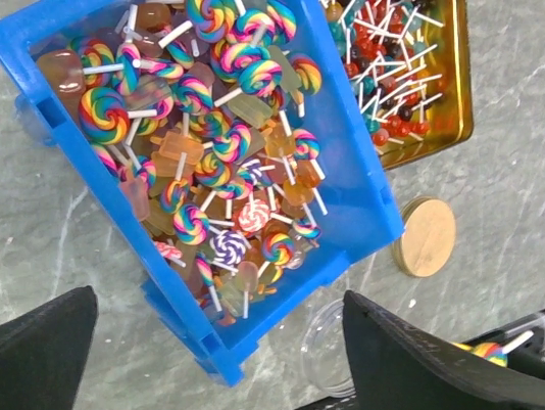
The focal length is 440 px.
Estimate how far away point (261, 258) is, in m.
0.337
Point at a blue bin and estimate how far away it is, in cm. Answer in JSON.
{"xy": [361, 225], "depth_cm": 30.5}
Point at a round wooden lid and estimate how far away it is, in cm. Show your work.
Location: (425, 244)
Edge pixels: (415, 275), (436, 199)
Apparent size = sqrt((436 - 415)^2 + (275 - 199)^2) = 79 px
Physical size ≈ 8.1 cm
Depth = focal length * physical size / apparent size = 440 * 8.1 / 79 = 45.1 cm
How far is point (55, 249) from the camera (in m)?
0.295
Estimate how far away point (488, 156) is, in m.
0.495
